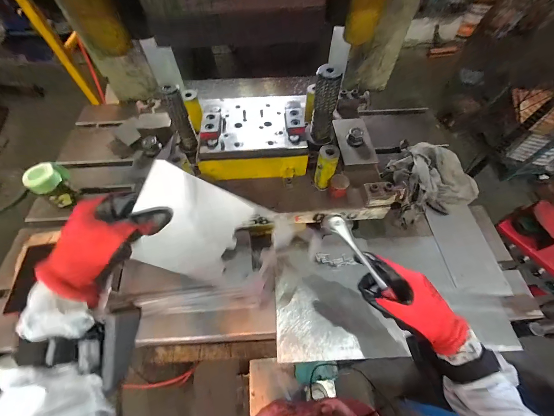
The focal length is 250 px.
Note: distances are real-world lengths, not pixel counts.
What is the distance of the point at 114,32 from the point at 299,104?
1.246 ft

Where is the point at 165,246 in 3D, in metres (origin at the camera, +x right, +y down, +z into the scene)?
(-0.132, 0.045, 0.295)

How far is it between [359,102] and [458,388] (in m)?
0.640

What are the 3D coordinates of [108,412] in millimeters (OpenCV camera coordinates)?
(-166, 201, 244)

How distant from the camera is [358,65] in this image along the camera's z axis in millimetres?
877

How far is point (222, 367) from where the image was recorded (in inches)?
51.04

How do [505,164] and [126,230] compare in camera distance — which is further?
[505,164]

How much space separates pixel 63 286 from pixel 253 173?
39.2 centimetres

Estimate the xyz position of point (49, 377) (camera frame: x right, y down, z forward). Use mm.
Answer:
(-195, 146, 214)

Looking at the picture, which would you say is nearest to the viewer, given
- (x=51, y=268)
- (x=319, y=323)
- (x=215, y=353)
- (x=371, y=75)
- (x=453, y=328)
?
(x=51, y=268)

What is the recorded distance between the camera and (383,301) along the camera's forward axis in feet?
1.121

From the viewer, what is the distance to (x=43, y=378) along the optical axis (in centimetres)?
21.1

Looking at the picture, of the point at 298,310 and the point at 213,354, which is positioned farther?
the point at 213,354

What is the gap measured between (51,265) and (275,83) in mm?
1376

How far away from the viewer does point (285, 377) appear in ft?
3.877

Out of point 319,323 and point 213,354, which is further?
point 213,354

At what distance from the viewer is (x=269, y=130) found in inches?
21.23

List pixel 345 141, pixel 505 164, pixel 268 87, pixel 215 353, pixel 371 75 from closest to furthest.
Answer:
pixel 345 141 < pixel 371 75 < pixel 215 353 < pixel 268 87 < pixel 505 164

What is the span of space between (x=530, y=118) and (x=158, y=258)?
5.365 feet

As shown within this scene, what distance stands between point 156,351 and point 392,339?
1.128 meters

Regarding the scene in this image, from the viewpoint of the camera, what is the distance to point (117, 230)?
0.250 m

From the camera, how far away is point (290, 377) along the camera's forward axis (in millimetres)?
1180

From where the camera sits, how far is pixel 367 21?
0.283 metres
